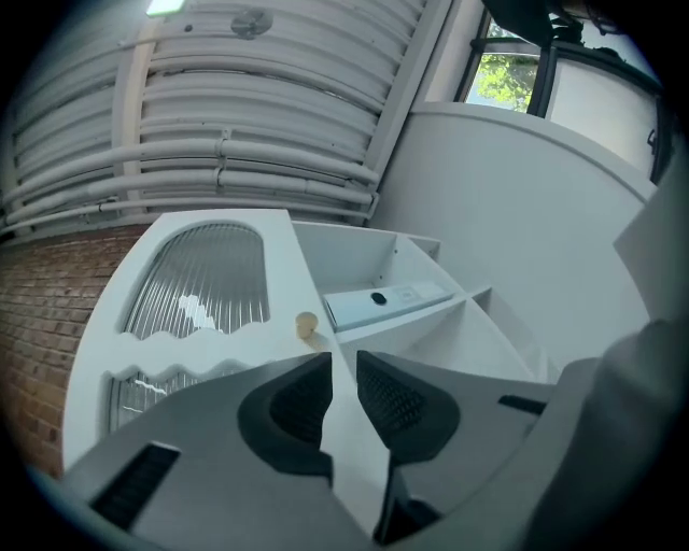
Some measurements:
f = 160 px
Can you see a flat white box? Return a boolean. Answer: True
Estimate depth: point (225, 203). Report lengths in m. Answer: Measured from the camera, point (225, 203) is 0.844 meters away.
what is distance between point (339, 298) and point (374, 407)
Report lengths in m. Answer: The distance separating point (339, 298) and point (374, 407) is roughly 0.175 meters.
